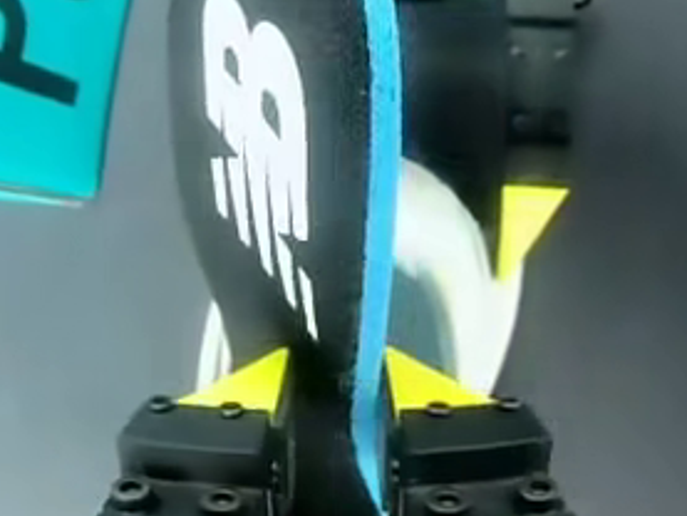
Work out how far the spot at pixel <189, 274> is from the camera's viewpoint. (in metres)
roughly 0.250 m
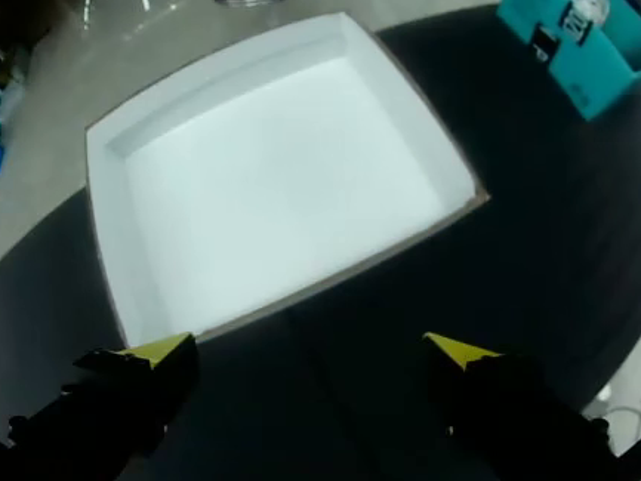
Work out how far the spot at pixel <310, 39> is from the camera's viewpoint. (in metres)
roughly 0.350 m
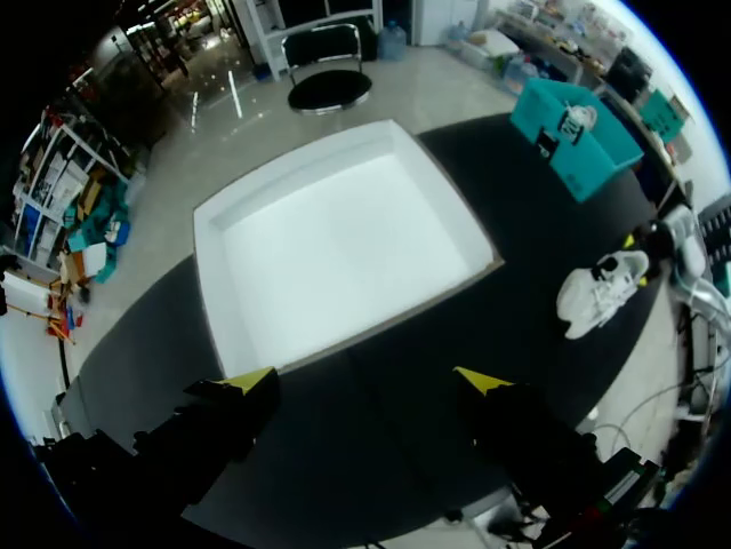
Work out how far the spot at pixel <335, 201> is from the camera's viewpoint. (in metres)
roughly 0.409 m
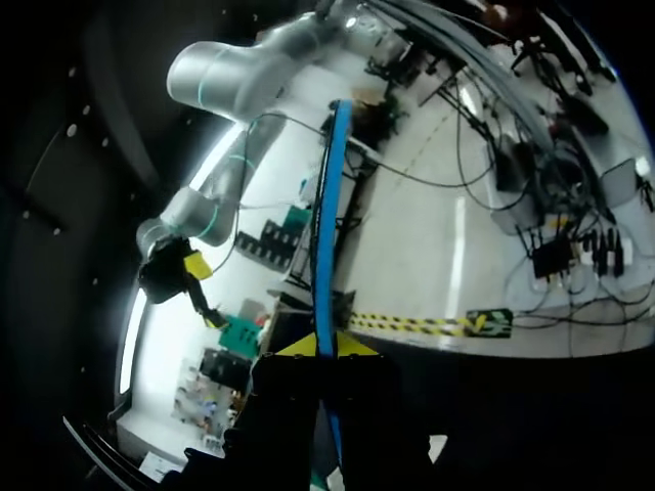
Work out how far the spot at pixel <397, 79> is from the camera's viewpoint. (in metres)
roughly 3.707 m
